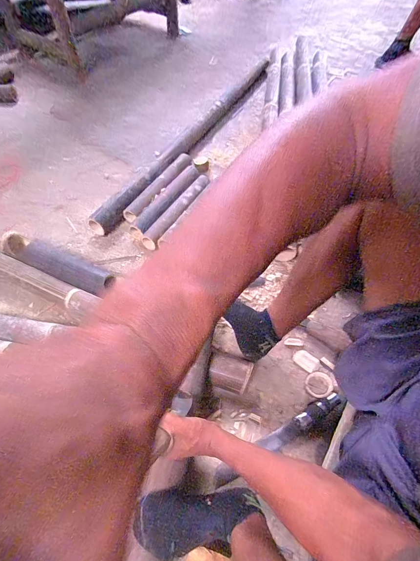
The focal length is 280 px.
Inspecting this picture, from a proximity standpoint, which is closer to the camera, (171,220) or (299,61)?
(171,220)

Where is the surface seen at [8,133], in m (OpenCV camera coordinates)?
(-0.877, -0.608, 1.329)

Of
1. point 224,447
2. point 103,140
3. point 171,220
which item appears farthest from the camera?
point 103,140

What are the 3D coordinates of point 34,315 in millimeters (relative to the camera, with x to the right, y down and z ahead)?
(-486, 106, 756)

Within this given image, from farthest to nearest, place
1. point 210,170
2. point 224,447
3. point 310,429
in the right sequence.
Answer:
point 210,170 → point 310,429 → point 224,447

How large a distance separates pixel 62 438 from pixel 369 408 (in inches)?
24.93

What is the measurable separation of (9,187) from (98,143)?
0.424 meters

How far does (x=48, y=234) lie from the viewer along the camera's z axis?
947 millimetres

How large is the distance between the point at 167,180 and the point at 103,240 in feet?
1.050

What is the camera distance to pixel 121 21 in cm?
184.8

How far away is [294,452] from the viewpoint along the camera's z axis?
1.818 ft

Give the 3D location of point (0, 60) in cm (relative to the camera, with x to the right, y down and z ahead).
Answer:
(-104.4, -105.1, 158.5)

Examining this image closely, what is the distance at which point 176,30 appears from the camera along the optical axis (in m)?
2.099

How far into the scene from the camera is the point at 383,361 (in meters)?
0.422

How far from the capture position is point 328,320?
766mm

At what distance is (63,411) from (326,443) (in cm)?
60.6

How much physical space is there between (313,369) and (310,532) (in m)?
0.442

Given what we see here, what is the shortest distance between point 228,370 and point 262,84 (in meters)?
1.576

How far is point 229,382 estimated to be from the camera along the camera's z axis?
2.005 feet

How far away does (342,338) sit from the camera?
68.7 centimetres

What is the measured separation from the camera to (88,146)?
1.319 m

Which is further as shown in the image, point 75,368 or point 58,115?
point 58,115

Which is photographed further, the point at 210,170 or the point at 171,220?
the point at 210,170
